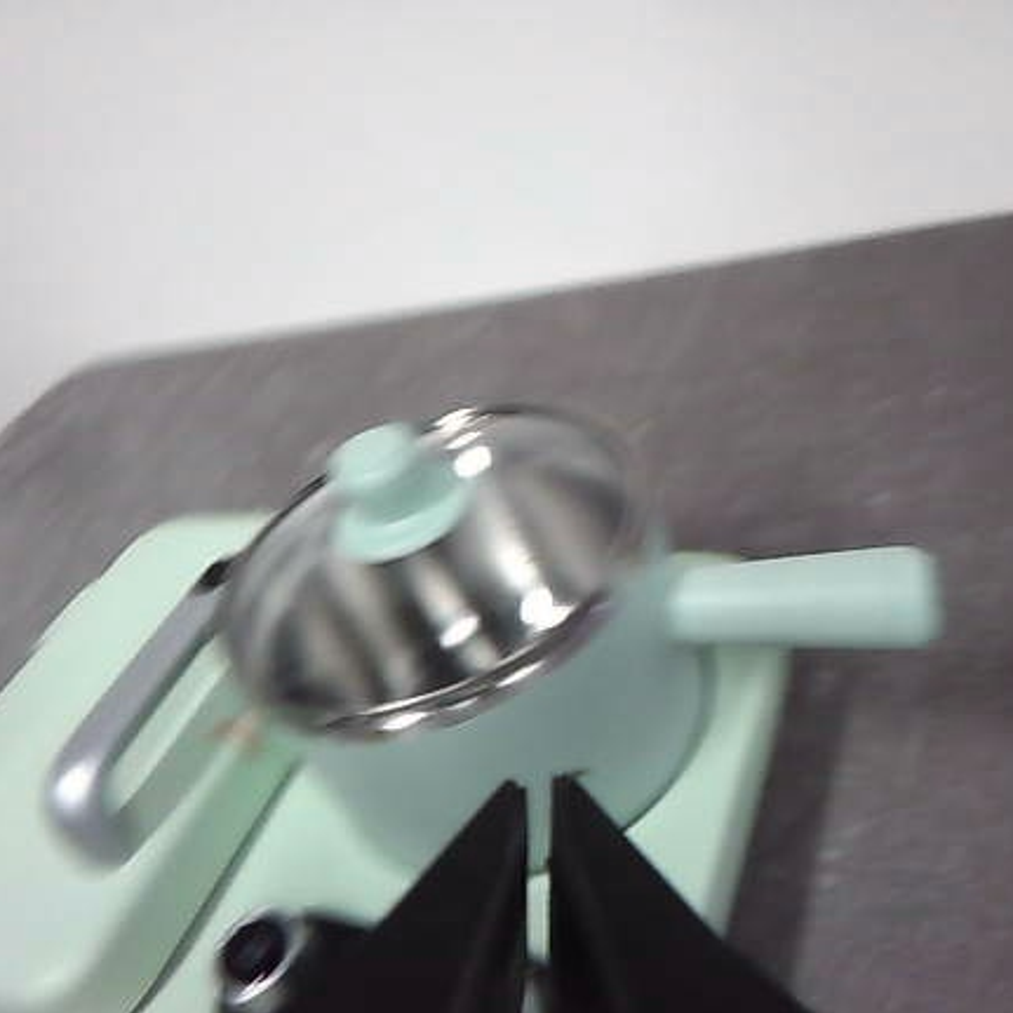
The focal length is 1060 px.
Where along the depth axis is the lid at (454,551), counting from the camera?
Answer: roughly 34.8 centimeters
If you measured the lid at (454,551) with a tape, what would you get along its longest side?
Answer: roughly 14.9 centimeters
